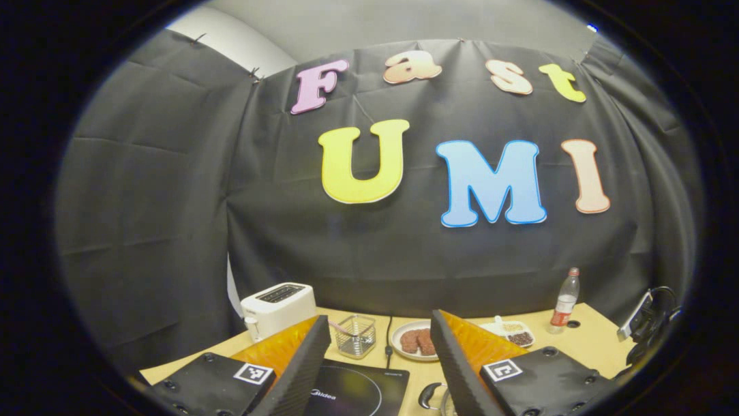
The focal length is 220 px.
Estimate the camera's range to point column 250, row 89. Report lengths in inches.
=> The depth is 41.2 inches.
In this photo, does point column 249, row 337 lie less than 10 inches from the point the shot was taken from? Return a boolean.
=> false
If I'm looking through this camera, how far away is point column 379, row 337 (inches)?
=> Depth: 21.7 inches.
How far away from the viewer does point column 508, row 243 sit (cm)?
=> 59.5 centimetres or so.
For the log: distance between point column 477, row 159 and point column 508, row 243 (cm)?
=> Estimated: 32.9 centimetres.
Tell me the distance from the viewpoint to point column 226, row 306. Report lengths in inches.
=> It's 28.9 inches away.
